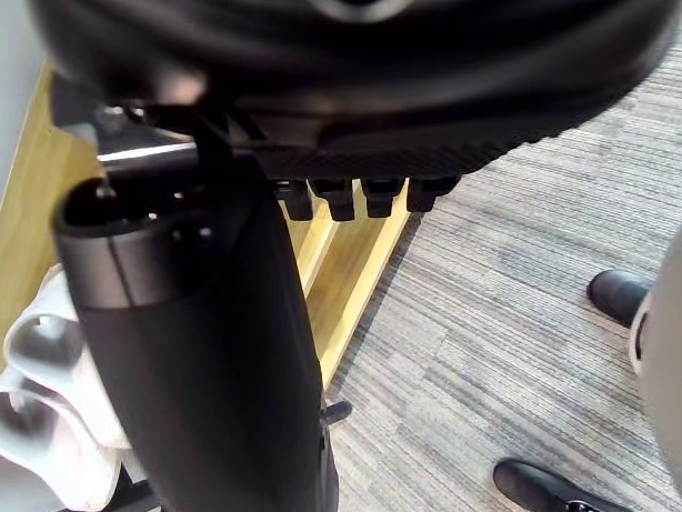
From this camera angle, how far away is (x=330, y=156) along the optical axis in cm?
6.2

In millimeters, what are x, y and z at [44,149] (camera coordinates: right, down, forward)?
(-308, -111, 347)

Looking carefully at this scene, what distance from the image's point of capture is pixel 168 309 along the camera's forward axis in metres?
0.043

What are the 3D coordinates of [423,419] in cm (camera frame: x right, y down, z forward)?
(14.7, 29.2, 59.2)

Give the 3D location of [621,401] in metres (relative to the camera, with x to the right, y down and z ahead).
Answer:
(0.389, 0.202, 0.456)

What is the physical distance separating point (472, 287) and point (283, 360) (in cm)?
57.6

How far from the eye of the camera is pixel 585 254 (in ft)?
1.649

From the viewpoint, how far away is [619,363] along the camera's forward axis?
0.464m

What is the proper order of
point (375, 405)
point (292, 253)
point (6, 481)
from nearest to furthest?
point (292, 253), point (6, 481), point (375, 405)

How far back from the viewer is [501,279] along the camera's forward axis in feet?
1.836

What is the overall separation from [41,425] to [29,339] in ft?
0.276

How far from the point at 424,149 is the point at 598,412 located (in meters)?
0.588

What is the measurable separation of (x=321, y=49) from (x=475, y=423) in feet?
2.068

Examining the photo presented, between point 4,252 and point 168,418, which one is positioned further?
point 4,252

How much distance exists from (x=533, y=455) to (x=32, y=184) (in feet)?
2.427

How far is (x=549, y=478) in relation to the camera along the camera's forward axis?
47.1 cm

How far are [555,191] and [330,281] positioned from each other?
39.7 centimetres

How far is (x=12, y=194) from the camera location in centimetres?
34.3

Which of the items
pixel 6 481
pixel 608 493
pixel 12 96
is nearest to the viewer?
pixel 6 481

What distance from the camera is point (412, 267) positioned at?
64.9 cm

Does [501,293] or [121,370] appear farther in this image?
[501,293]

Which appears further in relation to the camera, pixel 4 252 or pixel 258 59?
pixel 4 252

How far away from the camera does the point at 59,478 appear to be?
10.85 inches
